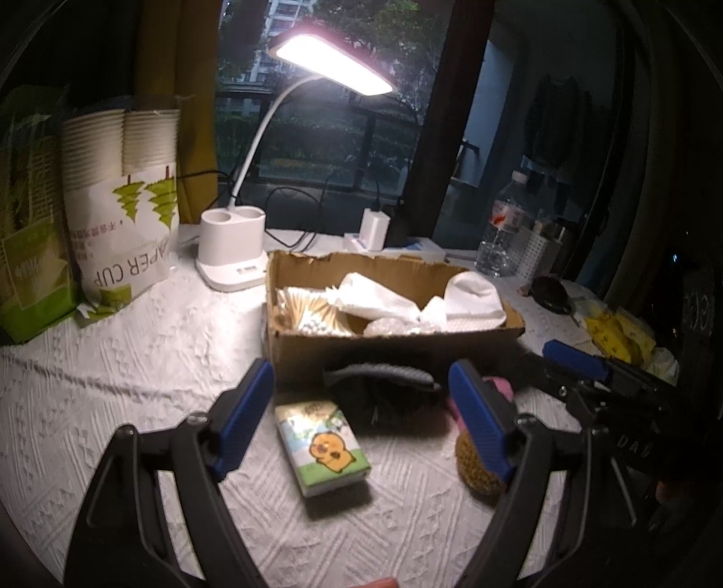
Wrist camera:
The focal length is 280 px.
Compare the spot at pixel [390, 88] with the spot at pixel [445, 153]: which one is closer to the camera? The spot at pixel [390, 88].
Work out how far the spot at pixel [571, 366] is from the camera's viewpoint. 15.9 cm.
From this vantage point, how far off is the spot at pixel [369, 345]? 19.7 cm.
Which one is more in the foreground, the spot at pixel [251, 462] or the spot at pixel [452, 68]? The spot at pixel [251, 462].
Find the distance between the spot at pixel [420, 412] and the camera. 22.3 cm.
